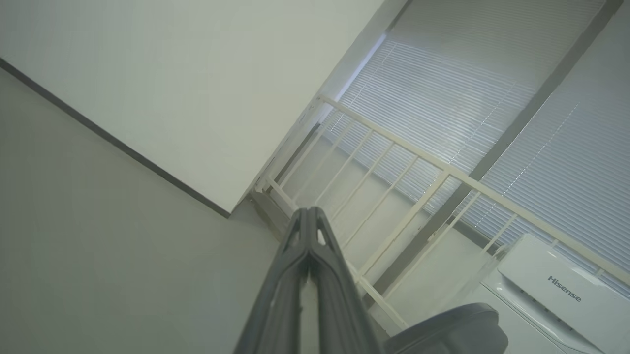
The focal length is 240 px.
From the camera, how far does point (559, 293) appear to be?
35.6cm

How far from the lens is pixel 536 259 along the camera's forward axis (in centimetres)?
38.7

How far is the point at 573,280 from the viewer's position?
35.8cm
